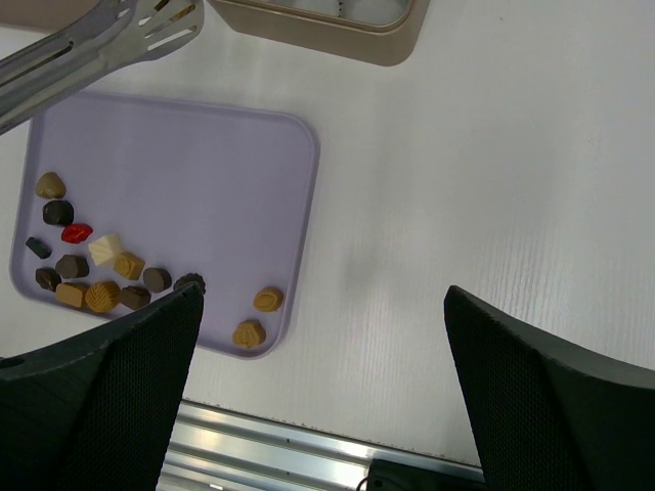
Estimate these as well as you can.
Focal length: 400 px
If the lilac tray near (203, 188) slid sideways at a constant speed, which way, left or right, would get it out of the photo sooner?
left
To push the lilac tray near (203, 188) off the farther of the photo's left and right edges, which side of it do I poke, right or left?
left
